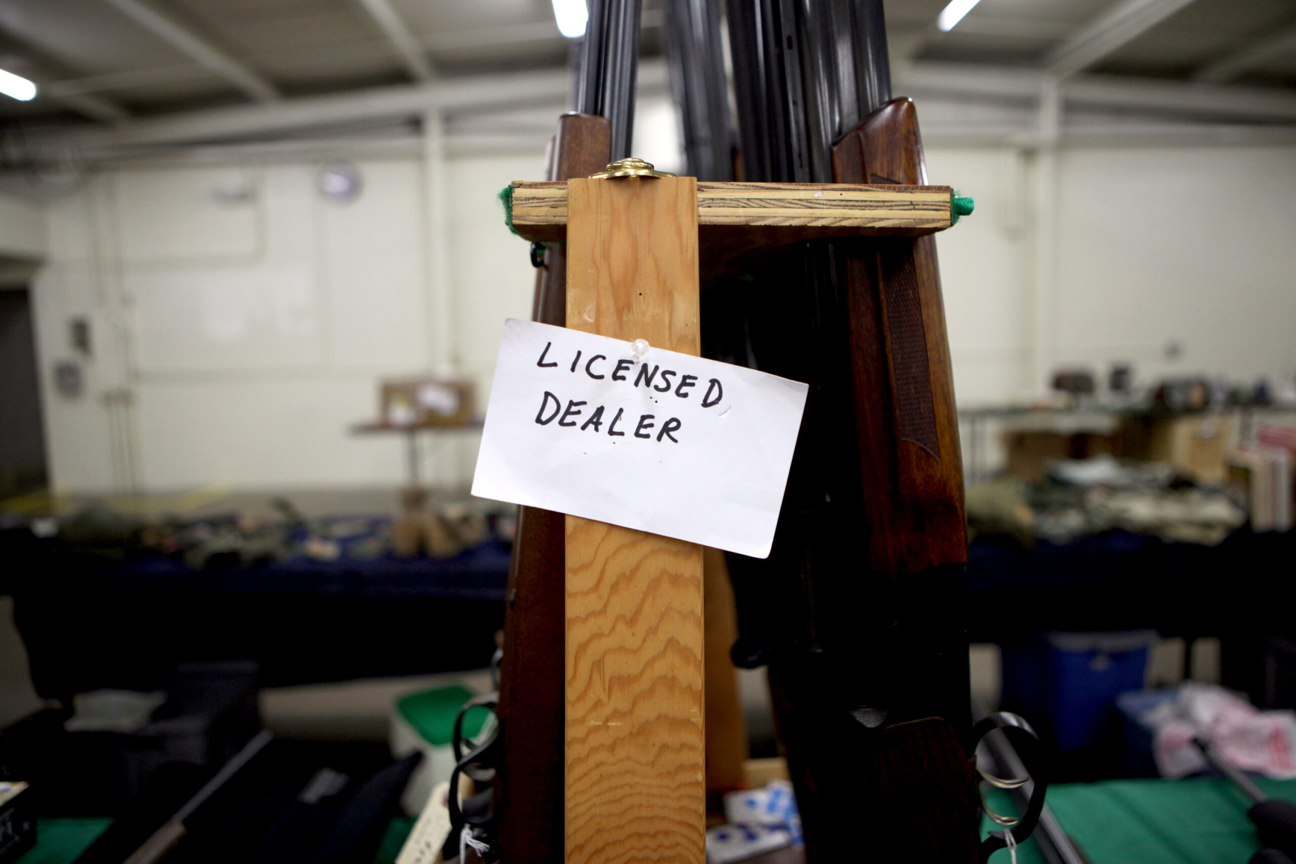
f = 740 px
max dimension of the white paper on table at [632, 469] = 12 cm
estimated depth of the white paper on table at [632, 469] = 30 cm
